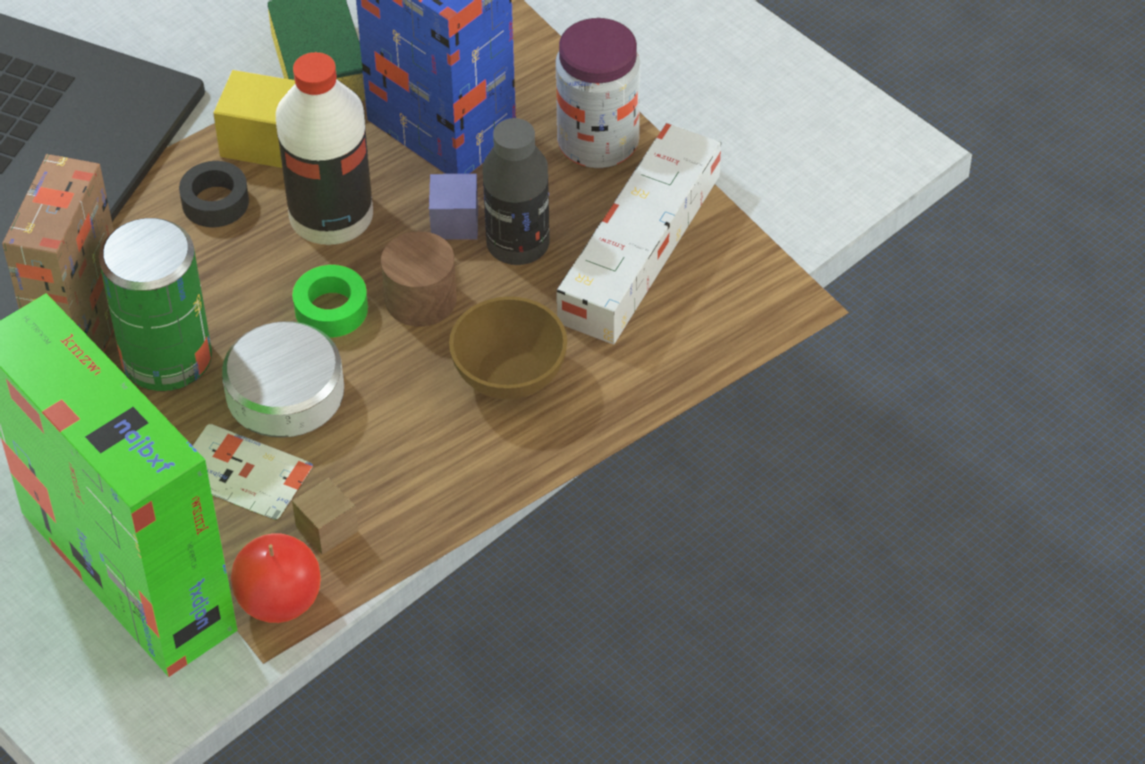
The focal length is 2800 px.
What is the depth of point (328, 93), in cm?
200.9
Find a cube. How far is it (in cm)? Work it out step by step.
Location: (453, 206)
Opposite edges: (453, 174), (453, 239)
Span in pixels = 239 - 174 = 65 px
True span ≈ 4.8 cm
Depth = focal length × true span / span in pixels = 2800 × 4.8 / 65 = 206.8 cm
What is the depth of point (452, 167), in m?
2.134
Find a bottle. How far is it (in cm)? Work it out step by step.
Location: (324, 154)
Opposite edges: (280, 153), (366, 143)
Span in pixels = √((366 - 280)² + (153 - 143)²) = 87 px
True span ≈ 6.3 cm
Depth = focal length × true span / span in pixels = 2800 × 6.3 / 87 = 202.8 cm
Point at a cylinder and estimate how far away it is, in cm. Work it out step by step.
Location: (419, 278)
Opposite edges: (415, 231), (422, 326)
Span in pixels = √((422 - 415)² + (326 - 231)²) = 95 px
True span ≈ 6.9 cm
Depth = focal length × true span / span in pixels = 2800 × 6.9 / 95 = 203.4 cm
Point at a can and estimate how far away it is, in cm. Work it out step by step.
Location: (283, 379)
Opposite edges: (223, 387), (341, 372)
Span in pixels = √((341 - 223)² + (387 - 372)²) = 119 px
True span ≈ 8.4 cm
Depth = focal length × true span / span in pixels = 2800 × 8.4 / 119 = 197.6 cm
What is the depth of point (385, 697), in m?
2.722
